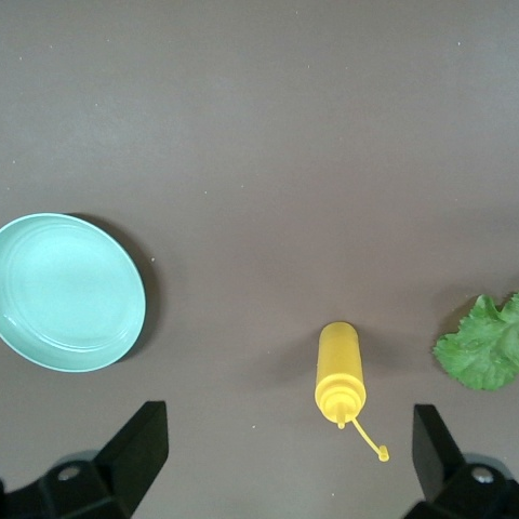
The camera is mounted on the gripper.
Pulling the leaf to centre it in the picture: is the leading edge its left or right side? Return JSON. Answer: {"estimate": "left"}
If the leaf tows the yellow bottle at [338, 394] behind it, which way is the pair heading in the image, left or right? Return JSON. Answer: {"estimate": "right"}
